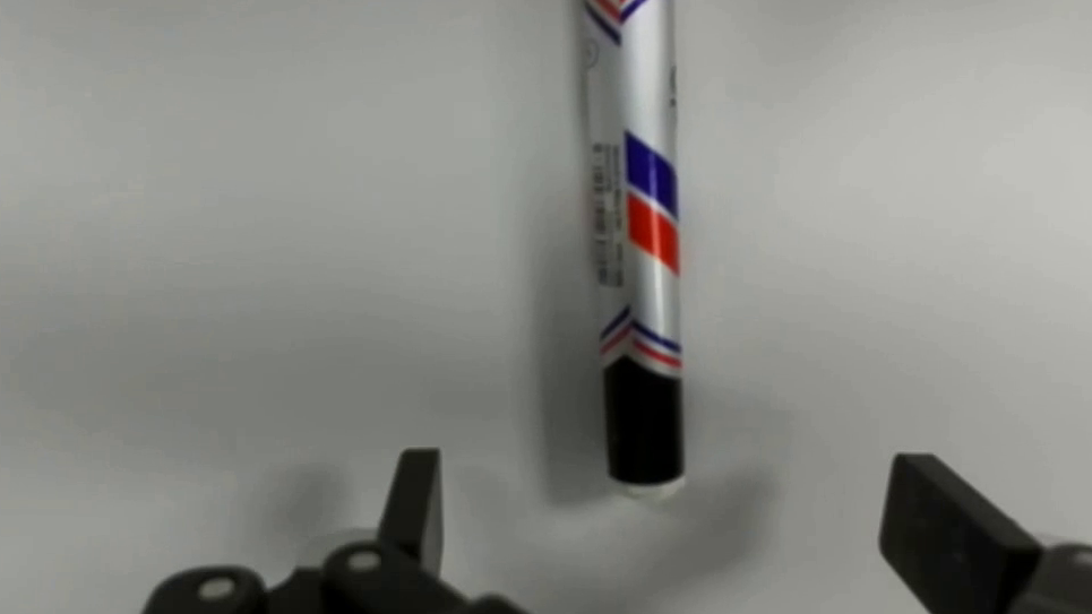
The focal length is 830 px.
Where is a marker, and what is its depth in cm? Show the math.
Pixel: (621, 186)
Edge pixels: (593, 237), (677, 234)
Size in pixels = √((677 - 593)² + (237 - 234)²) = 84 px
Actual size ≈ 1.5 cm
Depth = focal length × actual size / size in pixels = 830 × 1.5 / 84 = 14.8 cm
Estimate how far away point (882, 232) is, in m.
0.161
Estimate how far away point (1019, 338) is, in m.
0.169
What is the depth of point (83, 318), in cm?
16.6
